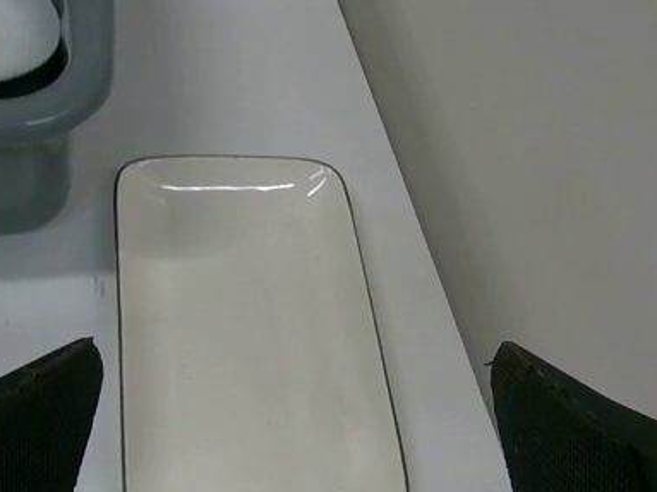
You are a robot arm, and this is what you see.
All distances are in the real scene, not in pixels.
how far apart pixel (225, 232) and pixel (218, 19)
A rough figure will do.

20 centimetres

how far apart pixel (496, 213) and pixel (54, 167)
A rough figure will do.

28 centimetres

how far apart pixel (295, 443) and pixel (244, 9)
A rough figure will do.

36 centimetres

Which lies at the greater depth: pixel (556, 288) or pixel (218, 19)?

Pixel (218, 19)

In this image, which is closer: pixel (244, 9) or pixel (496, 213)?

Pixel (496, 213)

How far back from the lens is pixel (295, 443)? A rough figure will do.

40 centimetres

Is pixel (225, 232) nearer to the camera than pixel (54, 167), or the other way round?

Pixel (54, 167)

